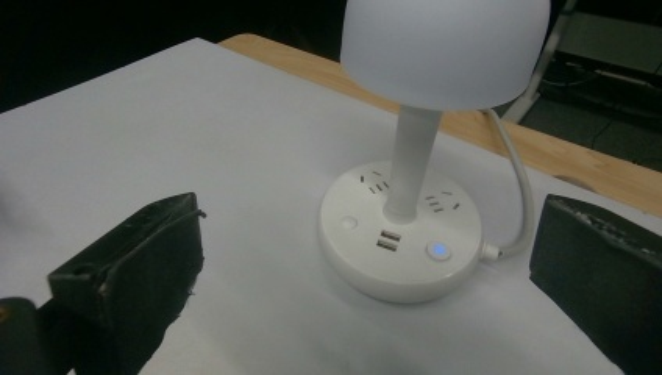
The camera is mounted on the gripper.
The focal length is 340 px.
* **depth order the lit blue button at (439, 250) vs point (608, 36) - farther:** point (608, 36)
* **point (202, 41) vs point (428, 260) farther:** point (202, 41)
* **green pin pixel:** not found
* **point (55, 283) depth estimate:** 5.3 cm
